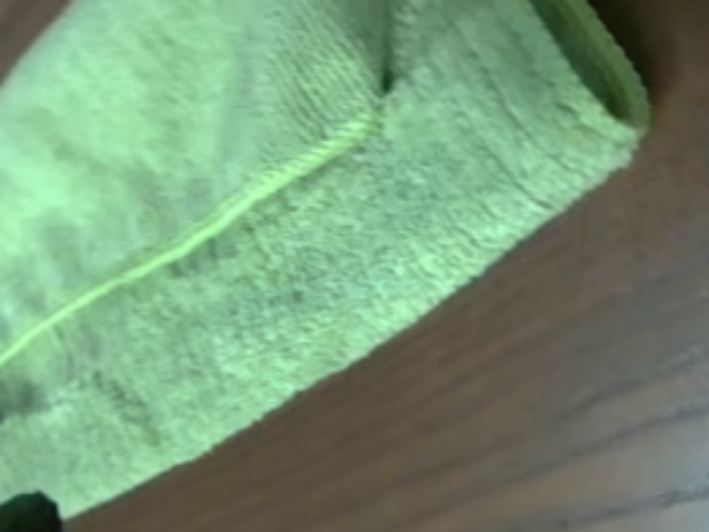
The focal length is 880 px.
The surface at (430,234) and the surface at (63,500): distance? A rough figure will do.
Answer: The Euclidean distance from the surface at (430,234) to the surface at (63,500) measures 7 inches.
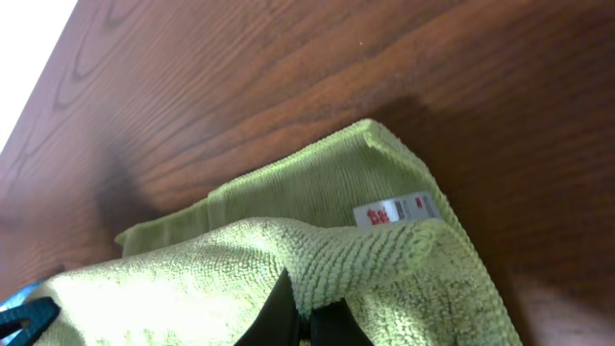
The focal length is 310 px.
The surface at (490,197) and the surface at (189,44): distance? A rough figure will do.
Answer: The Euclidean distance from the surface at (490,197) to the surface at (189,44) measures 9 inches.
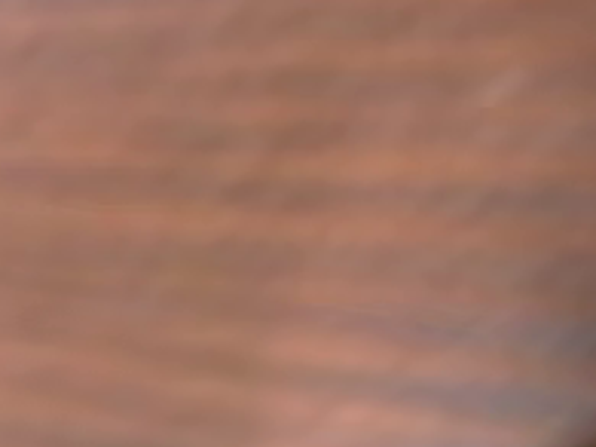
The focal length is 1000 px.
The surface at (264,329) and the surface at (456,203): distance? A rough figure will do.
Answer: The Euclidean distance from the surface at (264,329) to the surface at (456,203) measures 1 inch.
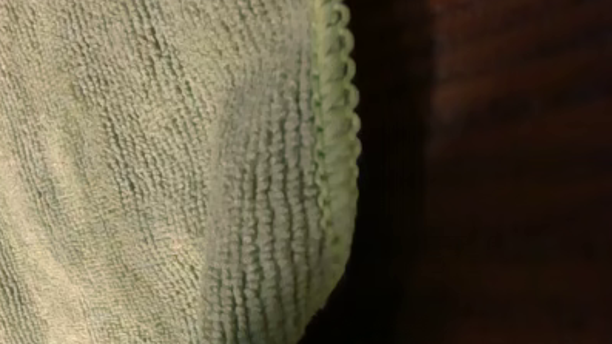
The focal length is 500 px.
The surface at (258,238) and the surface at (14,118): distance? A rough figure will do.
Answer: The Euclidean distance from the surface at (258,238) to the surface at (14,118) measures 3 inches.
